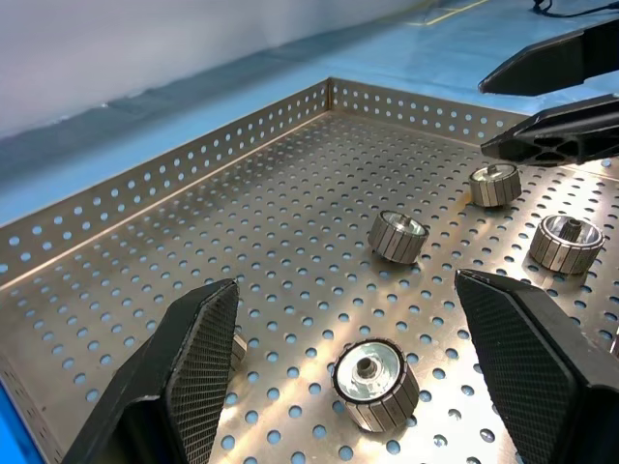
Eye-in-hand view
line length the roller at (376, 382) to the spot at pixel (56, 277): 0.24 metres.
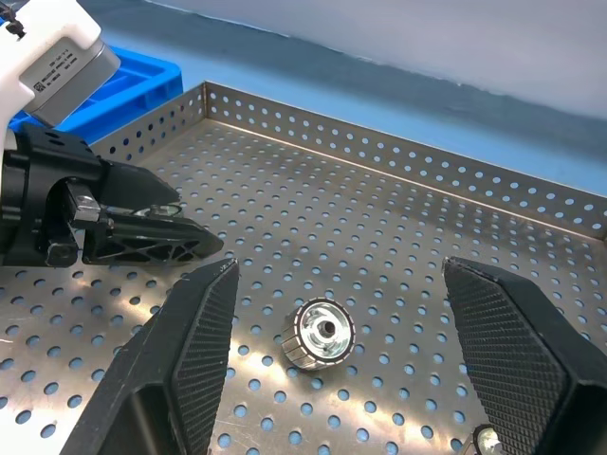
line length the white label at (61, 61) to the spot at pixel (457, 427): 0.26 metres.
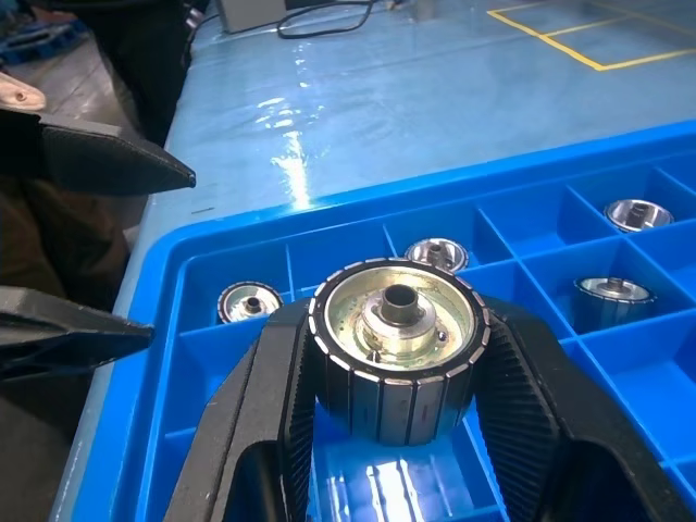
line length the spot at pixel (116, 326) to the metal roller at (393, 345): 0.08 metres.
